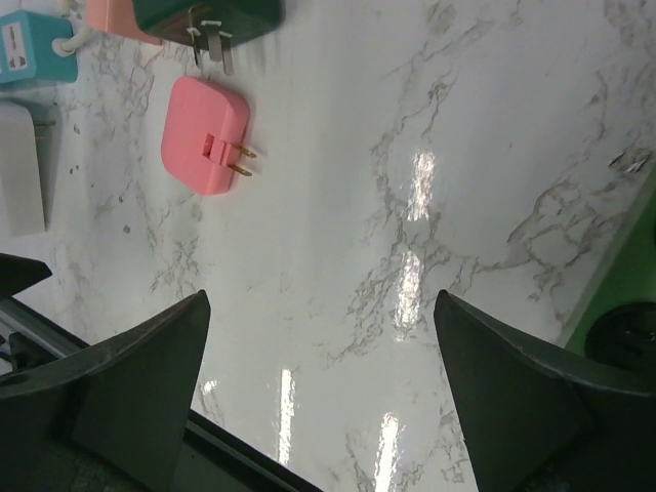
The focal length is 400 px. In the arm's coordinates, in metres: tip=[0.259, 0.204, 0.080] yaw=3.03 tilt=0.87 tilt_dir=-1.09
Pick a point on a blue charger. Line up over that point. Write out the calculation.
Blue charger: pixel (31, 60)
Going straight down, the gripper lands at: (396, 267)
Offset right in the image ≈ -0.295 m
Offset up in the image ≈ 0.138 m
Image right, in the arm's axes = (cos(yaw), sin(yaw)) = (cos(3.03), sin(3.03)) = (-0.994, 0.111)
Image up, in the arm's axes = (-sin(yaw), cos(yaw)) = (-0.111, -0.994)
Move = offset right × image right + offset up × image up = -0.295 × (-0.994, 0.111) + 0.138 × (-0.111, -0.994) = (0.278, -0.170) m
Goal = tip + move = (0.259, 0.204) + (0.278, -0.170) = (0.537, 0.034) m
Length of the move = √(0.278² + (-0.170)²) = 0.326 m
Already lined up (within 0.02 m)? 0.326 ≥ 0.02, so no
